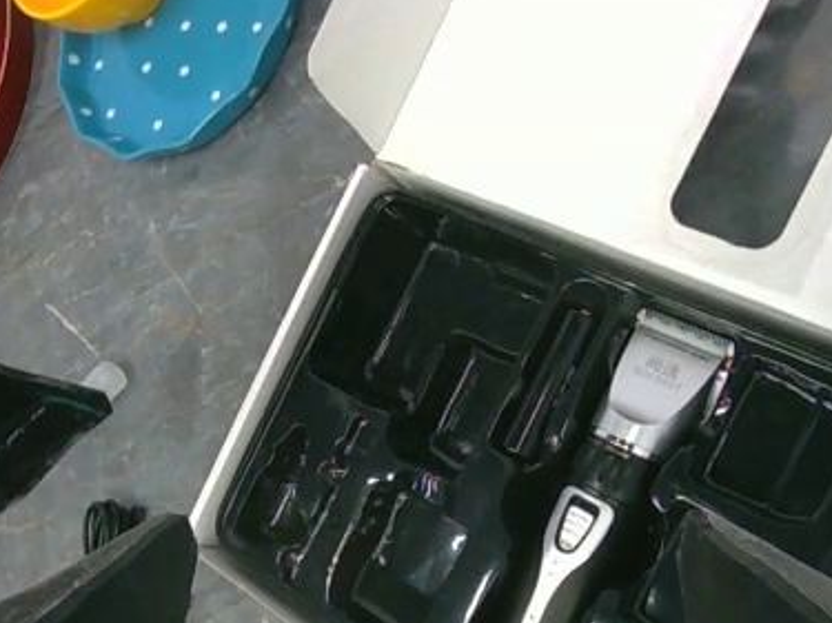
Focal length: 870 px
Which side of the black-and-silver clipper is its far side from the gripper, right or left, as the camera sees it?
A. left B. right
B.

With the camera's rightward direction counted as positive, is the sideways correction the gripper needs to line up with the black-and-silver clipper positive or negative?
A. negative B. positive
B.

